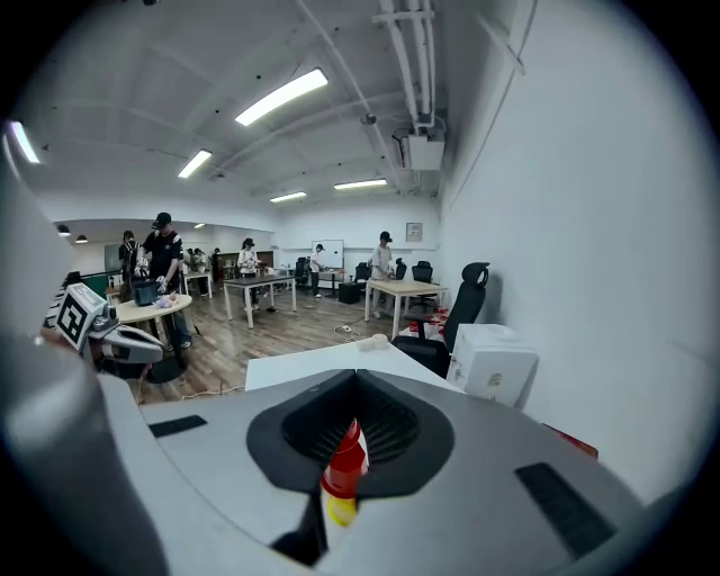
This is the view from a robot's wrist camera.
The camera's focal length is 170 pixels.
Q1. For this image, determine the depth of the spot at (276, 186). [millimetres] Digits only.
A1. 4595

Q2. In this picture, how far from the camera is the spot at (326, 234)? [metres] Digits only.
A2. 5.674

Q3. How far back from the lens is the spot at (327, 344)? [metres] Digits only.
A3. 2.256

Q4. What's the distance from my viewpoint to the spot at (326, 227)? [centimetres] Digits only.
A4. 564.0

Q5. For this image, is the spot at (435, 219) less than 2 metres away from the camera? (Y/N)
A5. N

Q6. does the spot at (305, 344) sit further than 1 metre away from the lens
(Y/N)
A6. Y

